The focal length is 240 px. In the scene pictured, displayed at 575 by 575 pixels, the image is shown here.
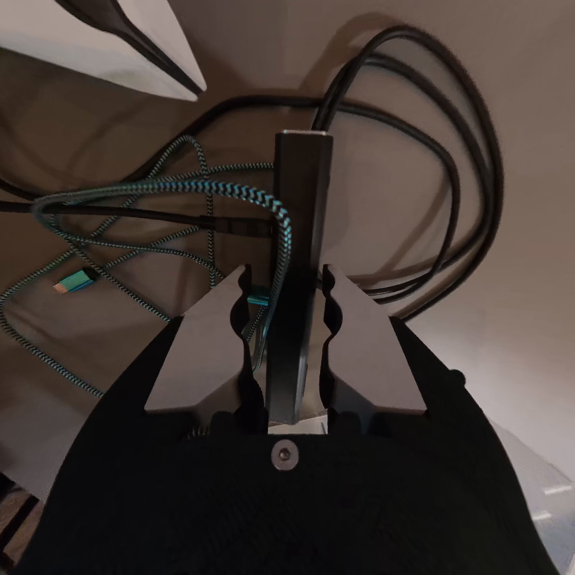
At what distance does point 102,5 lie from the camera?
0.266ft

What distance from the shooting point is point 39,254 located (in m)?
0.157

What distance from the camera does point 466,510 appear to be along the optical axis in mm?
43

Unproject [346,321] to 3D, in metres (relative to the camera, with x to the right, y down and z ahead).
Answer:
(0.022, 0.013, 0.091)

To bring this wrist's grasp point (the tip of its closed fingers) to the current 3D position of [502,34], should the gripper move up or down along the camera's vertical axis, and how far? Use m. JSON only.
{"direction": "up", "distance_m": 0.139}

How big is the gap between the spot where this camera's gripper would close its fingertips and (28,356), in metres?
0.202

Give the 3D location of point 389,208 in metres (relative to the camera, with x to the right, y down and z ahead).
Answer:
(0.072, -0.056, 0.172)

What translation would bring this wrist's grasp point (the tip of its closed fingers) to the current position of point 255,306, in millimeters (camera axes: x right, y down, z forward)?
(-24, 28, 32)

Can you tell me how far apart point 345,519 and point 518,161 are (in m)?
0.238

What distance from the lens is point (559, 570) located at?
162mm

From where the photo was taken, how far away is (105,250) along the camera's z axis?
16.0cm

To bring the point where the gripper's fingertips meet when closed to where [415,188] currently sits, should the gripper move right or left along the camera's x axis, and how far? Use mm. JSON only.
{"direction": "right", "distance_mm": 90}

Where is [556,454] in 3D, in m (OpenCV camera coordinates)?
(0.320, 0.198, 0.287)

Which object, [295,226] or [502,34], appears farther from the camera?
[502,34]

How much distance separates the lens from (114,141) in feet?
0.466

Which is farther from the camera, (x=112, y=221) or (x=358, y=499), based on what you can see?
(x=112, y=221)

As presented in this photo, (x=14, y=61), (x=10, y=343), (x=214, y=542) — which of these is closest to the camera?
(x=214, y=542)

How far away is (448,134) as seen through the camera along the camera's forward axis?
0.524ft

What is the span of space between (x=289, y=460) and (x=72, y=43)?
0.431ft

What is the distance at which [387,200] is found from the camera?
0.170 meters

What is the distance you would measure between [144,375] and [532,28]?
0.896 ft

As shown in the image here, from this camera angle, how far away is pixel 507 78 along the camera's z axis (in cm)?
15.3

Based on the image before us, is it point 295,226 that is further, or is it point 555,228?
point 555,228

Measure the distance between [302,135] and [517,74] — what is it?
167 millimetres

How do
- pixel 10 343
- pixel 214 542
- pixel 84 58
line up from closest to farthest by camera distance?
pixel 214 542
pixel 84 58
pixel 10 343

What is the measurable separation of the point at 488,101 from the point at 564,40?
0.053m

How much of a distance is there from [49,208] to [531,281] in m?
0.351
